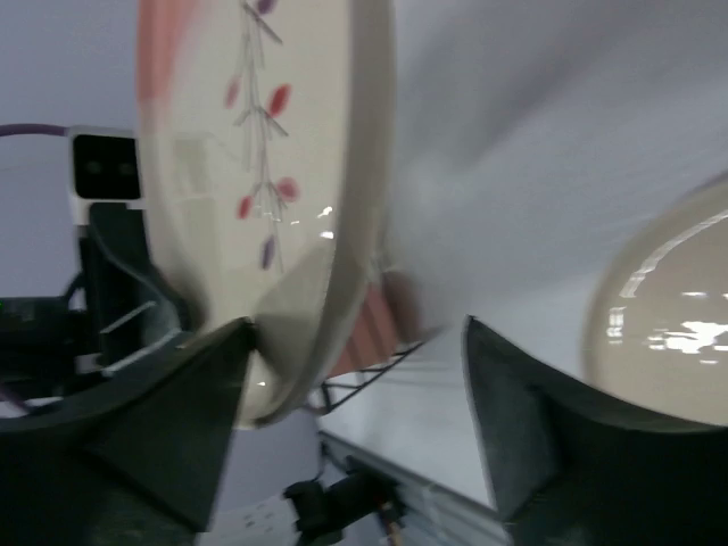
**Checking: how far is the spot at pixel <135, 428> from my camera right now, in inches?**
~3.1 in

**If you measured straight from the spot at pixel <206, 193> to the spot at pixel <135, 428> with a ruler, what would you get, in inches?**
~5.0 in

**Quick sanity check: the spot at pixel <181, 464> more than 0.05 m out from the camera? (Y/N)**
Y

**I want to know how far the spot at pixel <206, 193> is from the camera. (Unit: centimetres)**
~18.6 cm

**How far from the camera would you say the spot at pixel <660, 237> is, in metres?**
~0.188 m

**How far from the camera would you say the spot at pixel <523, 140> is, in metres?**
~0.243 m

